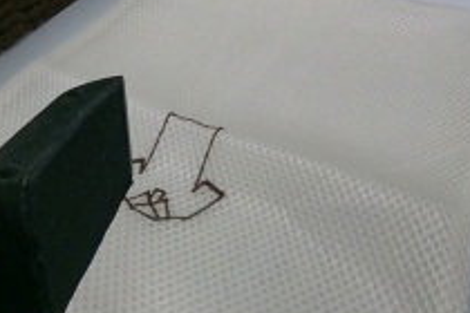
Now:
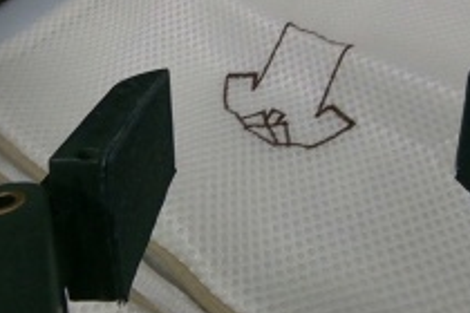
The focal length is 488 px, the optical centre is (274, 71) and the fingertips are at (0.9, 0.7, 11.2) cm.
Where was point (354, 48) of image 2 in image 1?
[224, 130]
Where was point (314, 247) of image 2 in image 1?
[184, 304]
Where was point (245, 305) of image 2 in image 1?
out of view
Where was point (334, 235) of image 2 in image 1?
[201, 292]
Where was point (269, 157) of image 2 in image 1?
[150, 231]
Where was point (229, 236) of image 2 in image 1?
[110, 302]
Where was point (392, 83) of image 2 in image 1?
[253, 157]
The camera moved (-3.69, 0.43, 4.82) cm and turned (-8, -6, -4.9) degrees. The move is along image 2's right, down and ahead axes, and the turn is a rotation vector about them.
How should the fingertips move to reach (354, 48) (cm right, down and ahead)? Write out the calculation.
In image 1: (224, 130)
Lens distortion: small
Without the rotation = (224, 130) rotated by (8, 6, 4.9) degrees = (274, 59)
Parallax in x = 274 - 354 = -80 px
Pixels from centre = 274 - 274 = 0 px
Depth = (focal length * move right - pixels from centre * move ahead) / parallax = (488 * (-3.69) - 0 * 4.82) / (-80) = (-1800.72 - 0) / (-80) = -1800.72 / (-80) = 22.5 cm
Right of the camera = (x - centre x) * depth / focal length = (354 - 274) * 22.5 / 488 = 3.7 cm
Down from the camera = (y - centre y) * depth / focal length = (48 - 71) * 22.5 / 488 = -1.1 cm
Offset = (right, down, depth) - fingertips = (3.7, -1.1, 22.5) - (0.9, 0.7, 11.2) = (2.8, -1.8, 11.3) cm
Would the fingertips close on that exact spot? no
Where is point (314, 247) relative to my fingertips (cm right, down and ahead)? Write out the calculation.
In image 1: (184, 304)
Lens distortion: small
Without the rotation = (184, 304) rotated by (8, 6, 4.9) degrees = (224, 217)
Parallax in x = 224 - 314 = -90 px
Pixels from centre = 224 - 274 = -50 px
Depth = (focal length * move right - pixels from centre * move ahead) / parallax = (488 * (-3.69) - (-50) * 4.82) / (-90) = (-1800.72 - (-241)) / (-90) = -1559.72 / (-90) = 17.3 cm
Right of the camera = (x - centre x) * depth / focal length = (314 - 274) * 17.3 / 488 = 1.4 cm
Down from the camera = (y - centre y) * depth / focal length = (247 - 71) * 17.3 / 488 = 6.2 cm
Offset = (right, down, depth) - fingertips = (1.4, 6.2, 17.3) - (0.9, 0.7, 11.2) = (0.5, 5.5, 6.1) cm
Would the fingertips close on that exact spot? no
